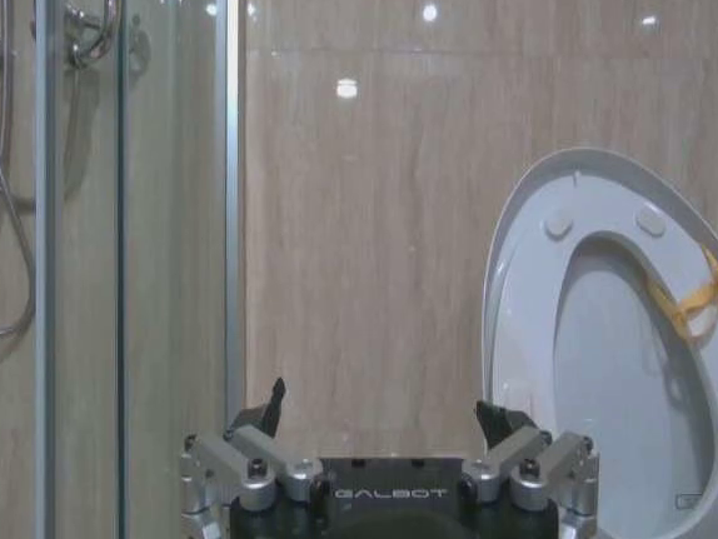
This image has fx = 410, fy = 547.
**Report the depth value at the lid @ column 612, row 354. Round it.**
56cm

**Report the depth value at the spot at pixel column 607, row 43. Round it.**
84cm

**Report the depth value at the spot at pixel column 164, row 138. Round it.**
52cm

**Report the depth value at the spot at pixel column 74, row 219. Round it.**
36cm

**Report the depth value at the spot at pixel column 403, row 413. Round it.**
77cm

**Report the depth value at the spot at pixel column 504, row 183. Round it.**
82cm

